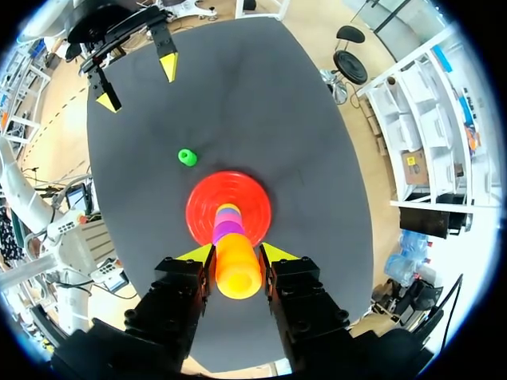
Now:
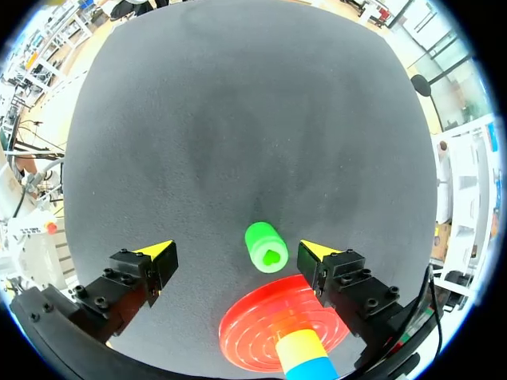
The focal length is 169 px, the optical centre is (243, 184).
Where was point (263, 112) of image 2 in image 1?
[181, 111]
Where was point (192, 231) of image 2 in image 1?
[164, 167]
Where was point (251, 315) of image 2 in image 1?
[194, 195]
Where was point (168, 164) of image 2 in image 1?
[149, 145]
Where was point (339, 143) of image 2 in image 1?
[218, 110]
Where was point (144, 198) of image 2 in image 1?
[142, 162]
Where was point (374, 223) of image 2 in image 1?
[252, 141]
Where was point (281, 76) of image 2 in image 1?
[187, 91]
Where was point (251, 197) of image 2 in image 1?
[183, 145]
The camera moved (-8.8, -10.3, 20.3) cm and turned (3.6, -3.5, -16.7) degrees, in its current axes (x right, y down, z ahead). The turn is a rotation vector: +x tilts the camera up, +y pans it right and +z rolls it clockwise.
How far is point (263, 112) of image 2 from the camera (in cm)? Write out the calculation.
Match in image 1: (181, 111)
Lens distortion: too large to triangulate
Estimated depth ≈ 15.2 cm
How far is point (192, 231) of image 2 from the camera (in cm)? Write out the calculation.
Match in image 1: (164, 167)
Lens distortion: too large to triangulate
Estimated depth ≈ 14.3 cm
